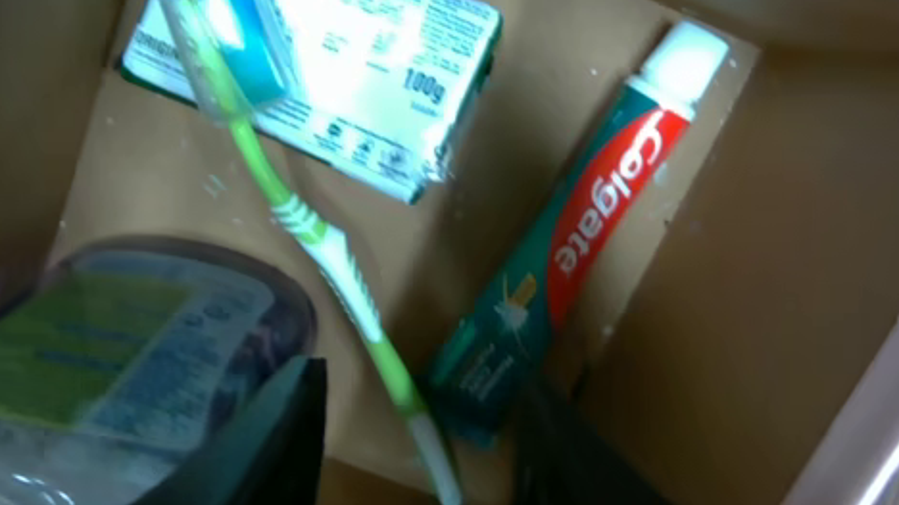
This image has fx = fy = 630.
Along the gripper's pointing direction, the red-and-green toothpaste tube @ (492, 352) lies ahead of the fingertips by 2.9 in.
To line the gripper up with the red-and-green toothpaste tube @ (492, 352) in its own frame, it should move 0.9 in to the right and 2.3 in down.
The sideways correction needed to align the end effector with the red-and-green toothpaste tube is 0.9 in to the right.
